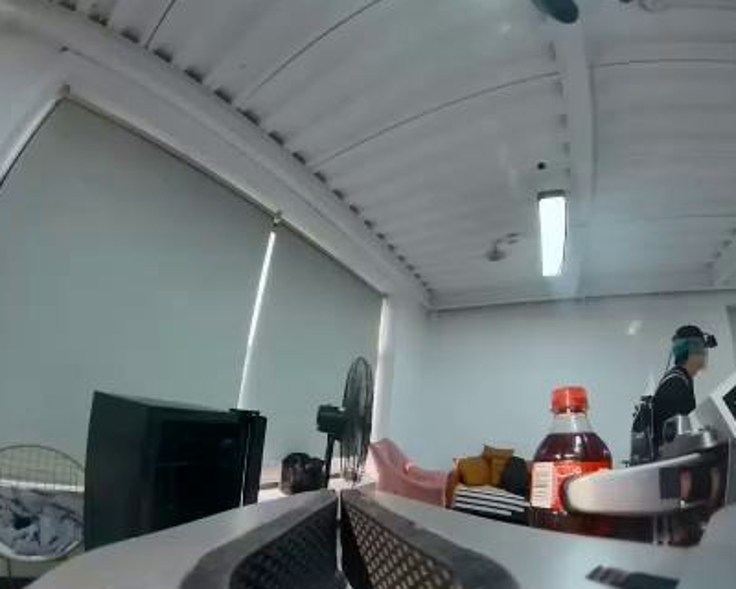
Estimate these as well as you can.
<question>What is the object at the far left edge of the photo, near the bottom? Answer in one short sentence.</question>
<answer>It is a wire-frame chair with some crumpled grey and white fabric on it.</answer>
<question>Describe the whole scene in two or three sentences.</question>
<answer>The view looks across a light tabletop in a white room with a ribbed ceiling and large grey blinds on the left. A bottle of dark liquid with a red cap stands on the right, and a person in dark clothing and a cap is behind it. Further back are a black fridge-like cabinet, a black fan, and seating with pink and mustard-coloured fabric and cushions.</answer>
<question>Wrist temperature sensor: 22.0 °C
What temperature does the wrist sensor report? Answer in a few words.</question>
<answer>22.0 °C</answer>
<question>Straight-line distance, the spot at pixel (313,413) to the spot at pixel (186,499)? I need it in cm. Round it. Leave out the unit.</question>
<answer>175</answer>
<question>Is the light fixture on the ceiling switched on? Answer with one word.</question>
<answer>Yes</answer>
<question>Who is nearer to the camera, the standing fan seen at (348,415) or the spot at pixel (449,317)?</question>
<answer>standing fan seen at (348,415)</answer>
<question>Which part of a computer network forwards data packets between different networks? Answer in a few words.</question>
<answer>A router</answer>
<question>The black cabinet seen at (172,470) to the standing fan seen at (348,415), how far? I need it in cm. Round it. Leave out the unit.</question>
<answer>105</answer>
